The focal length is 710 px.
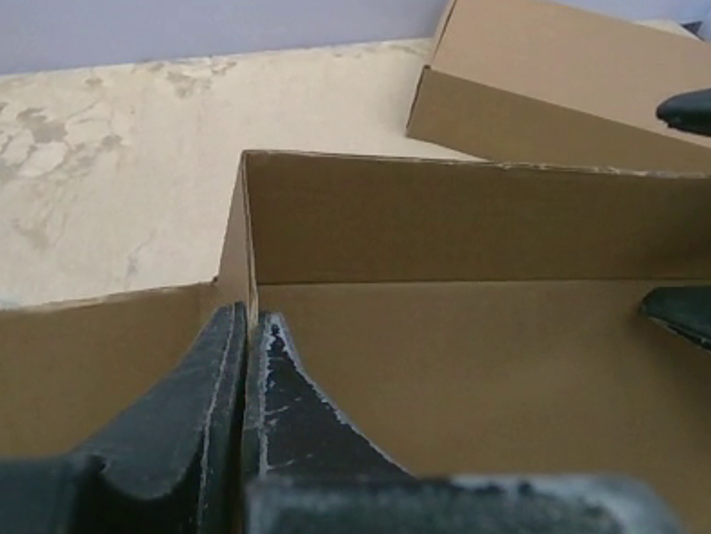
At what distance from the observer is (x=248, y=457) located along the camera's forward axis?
7.9 cm

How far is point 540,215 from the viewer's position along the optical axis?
0.202 m

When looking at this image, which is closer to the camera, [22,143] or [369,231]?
[369,231]

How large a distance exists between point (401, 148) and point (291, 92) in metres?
0.109

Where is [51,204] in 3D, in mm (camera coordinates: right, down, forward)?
(-200, -41, 446)

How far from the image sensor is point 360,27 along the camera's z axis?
653mm

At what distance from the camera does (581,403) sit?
0.770 ft

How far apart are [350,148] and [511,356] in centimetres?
34.5

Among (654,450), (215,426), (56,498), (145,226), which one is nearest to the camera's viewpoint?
(56,498)

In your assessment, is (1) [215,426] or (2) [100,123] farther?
(2) [100,123]

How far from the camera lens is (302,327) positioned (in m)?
0.206

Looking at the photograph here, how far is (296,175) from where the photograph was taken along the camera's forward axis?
0.564 ft

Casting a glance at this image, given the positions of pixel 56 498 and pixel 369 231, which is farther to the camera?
pixel 369 231

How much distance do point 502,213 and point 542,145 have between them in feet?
1.218

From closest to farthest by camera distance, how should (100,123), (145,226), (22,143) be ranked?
1. (145,226)
2. (22,143)
3. (100,123)

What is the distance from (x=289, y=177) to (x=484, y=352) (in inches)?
3.50

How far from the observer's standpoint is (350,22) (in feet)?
2.118

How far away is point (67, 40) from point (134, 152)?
5.09 inches

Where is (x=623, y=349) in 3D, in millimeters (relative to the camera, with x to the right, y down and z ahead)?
(86, 26, 237)

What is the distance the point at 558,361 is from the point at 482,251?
0.048 m

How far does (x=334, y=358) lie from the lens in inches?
8.28

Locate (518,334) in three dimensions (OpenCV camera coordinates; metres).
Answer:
(0.050, 0.021, 0.225)

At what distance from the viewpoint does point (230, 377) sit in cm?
10.6
